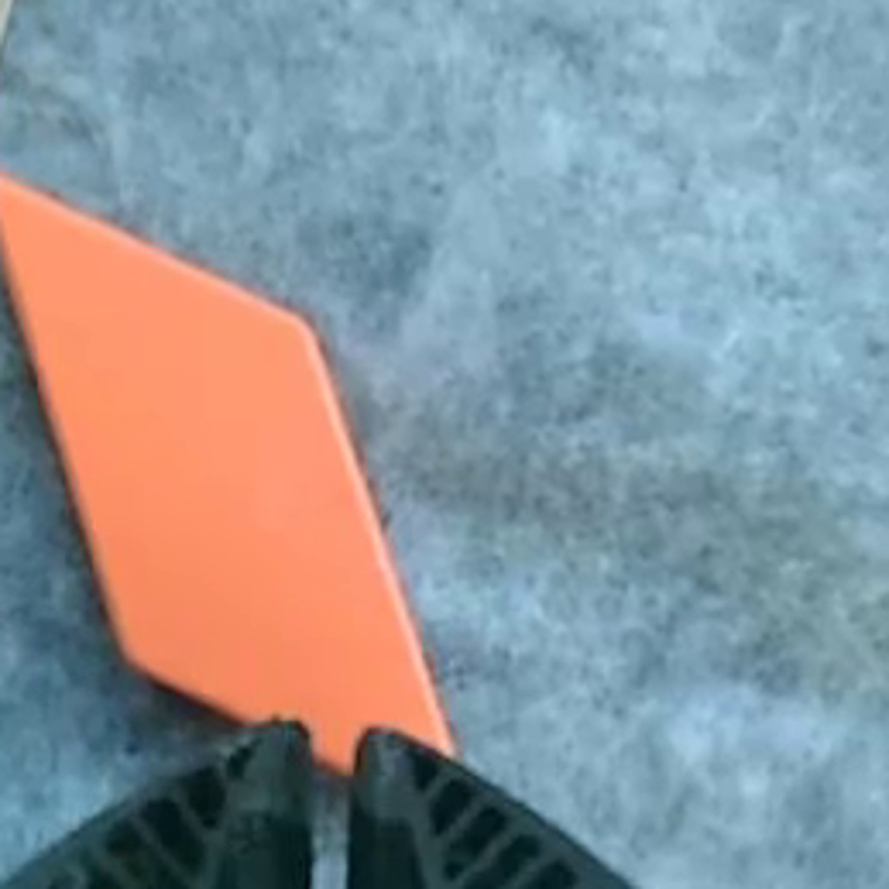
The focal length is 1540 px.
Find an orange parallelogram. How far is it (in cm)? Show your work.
Location: (224, 509)
Edge pixels: (78, 508), (342, 420)
Size in the image = sqrt((342 - 78)**2 + (508 - 420)**2) = 278 px
Physical size ~ 2.5 cm
Depth = focal length * physical size / size in the image = 1540 * 2.5 / 278 = 13.8 cm
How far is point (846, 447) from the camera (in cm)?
15.5
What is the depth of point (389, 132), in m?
0.158
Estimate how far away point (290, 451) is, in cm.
13.9
